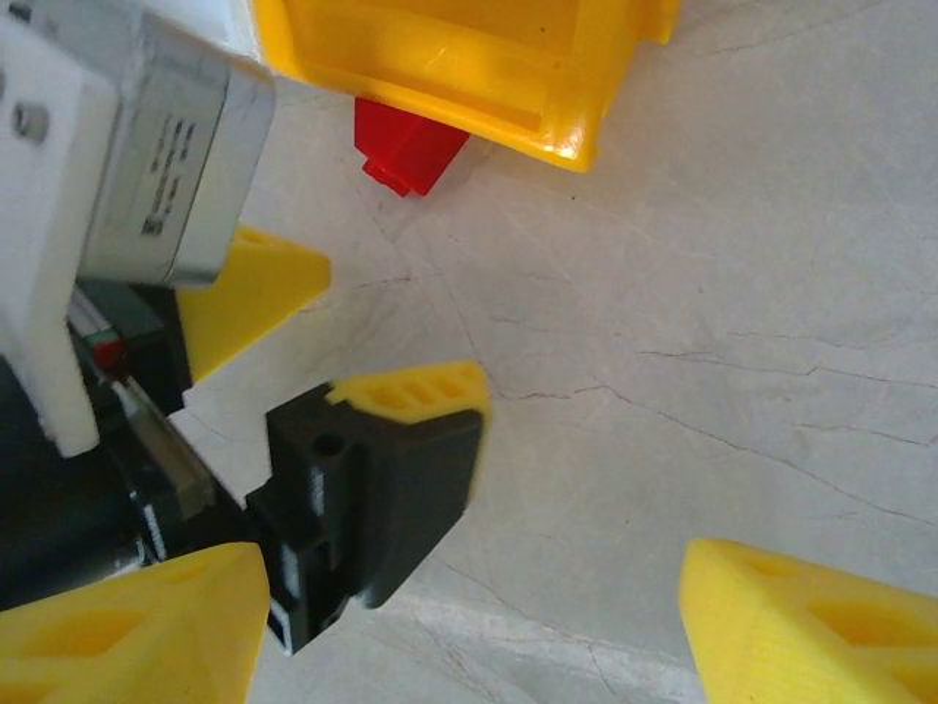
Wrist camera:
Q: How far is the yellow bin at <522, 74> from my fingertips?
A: Around 13.2 centimetres to the yellow bin at <522, 74>.
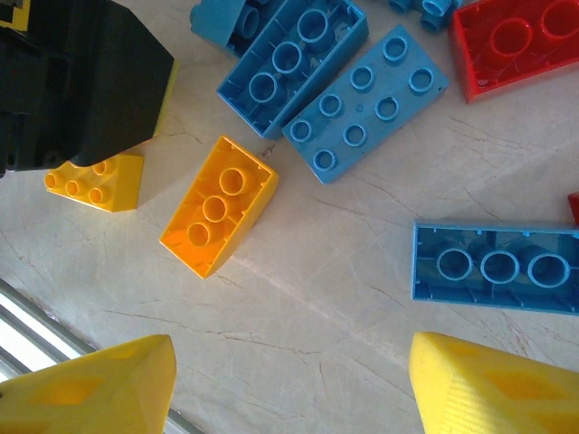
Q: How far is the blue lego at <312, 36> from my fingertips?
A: Around 12.8 centimetres to the blue lego at <312, 36>.
